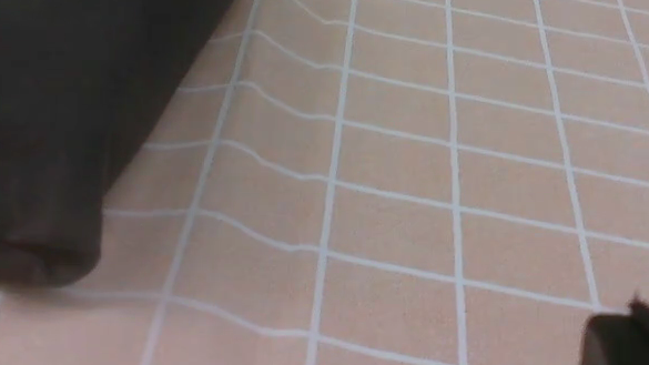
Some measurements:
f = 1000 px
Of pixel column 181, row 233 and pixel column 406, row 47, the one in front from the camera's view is pixel column 181, row 233.
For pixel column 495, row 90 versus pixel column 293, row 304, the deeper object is pixel column 495, row 90.
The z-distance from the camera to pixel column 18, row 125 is 31.6cm.
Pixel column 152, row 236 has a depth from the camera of 35.3cm.
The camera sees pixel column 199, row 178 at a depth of 38.0cm.
